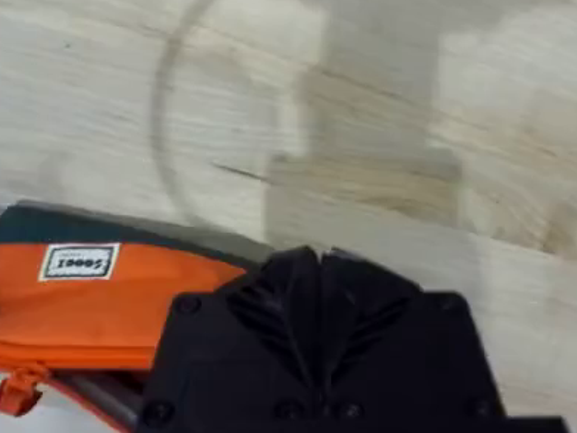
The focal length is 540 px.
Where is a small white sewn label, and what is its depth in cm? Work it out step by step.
Location: (77, 261)
Edges: (42, 263), (115, 261)
Size in the image = sqrt((115 - 42)^2 + (263 - 261)^2) = 73 px
Real size ≈ 3.6 cm
Depth = focal length * real size / size in the image = 540 * 3.6 / 73 = 26.6 cm
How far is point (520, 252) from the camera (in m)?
0.32
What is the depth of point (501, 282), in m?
0.33
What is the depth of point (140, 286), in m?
0.26
